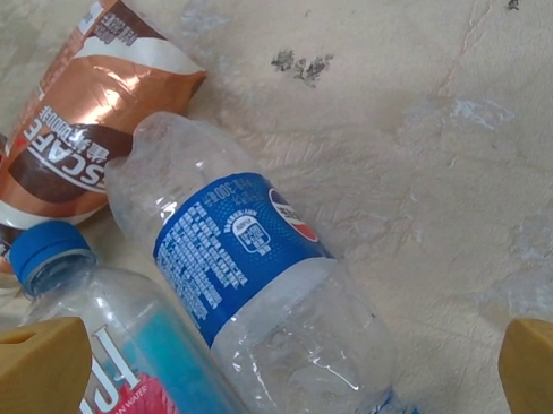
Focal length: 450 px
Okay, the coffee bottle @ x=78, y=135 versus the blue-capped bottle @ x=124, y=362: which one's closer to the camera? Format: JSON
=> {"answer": "blue-capped bottle"}
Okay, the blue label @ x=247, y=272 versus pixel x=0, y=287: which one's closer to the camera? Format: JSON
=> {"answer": "blue label @ x=247, y=272"}
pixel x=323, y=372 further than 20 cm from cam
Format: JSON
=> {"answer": false}
